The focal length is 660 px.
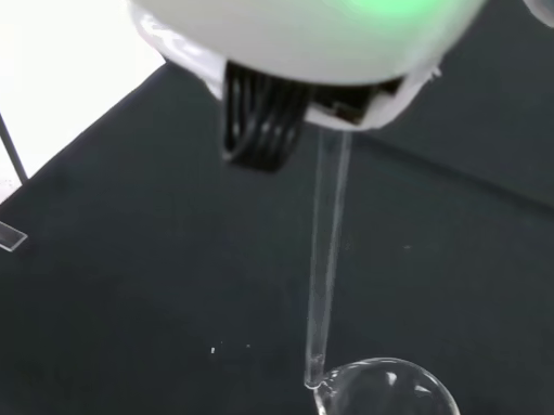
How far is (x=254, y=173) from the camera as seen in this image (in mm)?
563

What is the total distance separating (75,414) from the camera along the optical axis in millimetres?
419

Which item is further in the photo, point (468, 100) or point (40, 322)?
point (468, 100)

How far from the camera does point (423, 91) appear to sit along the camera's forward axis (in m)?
0.644

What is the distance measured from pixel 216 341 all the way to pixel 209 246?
8.4 centimetres

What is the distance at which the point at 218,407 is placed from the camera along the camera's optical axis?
0.424 metres

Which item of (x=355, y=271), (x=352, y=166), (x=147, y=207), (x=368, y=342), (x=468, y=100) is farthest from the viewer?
(x=468, y=100)

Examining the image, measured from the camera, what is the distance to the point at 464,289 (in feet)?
1.605

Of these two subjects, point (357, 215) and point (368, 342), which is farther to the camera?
point (357, 215)

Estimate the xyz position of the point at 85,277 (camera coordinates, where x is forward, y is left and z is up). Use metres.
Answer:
(0.488, 0.140, -0.052)

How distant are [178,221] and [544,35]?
45.5cm

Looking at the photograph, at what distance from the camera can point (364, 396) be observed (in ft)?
1.173

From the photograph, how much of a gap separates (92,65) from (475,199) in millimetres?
1203

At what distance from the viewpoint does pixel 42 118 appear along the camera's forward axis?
143.4 centimetres

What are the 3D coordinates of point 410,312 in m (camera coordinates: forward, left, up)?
(0.475, -0.096, -0.076)

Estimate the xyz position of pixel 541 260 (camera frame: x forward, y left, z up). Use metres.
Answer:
(0.509, -0.204, -0.041)

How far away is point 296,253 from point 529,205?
20.2cm

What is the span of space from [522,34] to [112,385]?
21.81 inches

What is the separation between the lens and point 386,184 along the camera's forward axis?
0.559 metres

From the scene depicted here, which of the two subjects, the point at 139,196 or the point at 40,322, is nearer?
the point at 40,322

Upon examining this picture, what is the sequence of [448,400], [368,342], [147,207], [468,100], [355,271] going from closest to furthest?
1. [448,400]
2. [368,342]
3. [355,271]
4. [147,207]
5. [468,100]

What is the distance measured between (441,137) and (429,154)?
2.7cm

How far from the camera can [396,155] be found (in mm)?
583
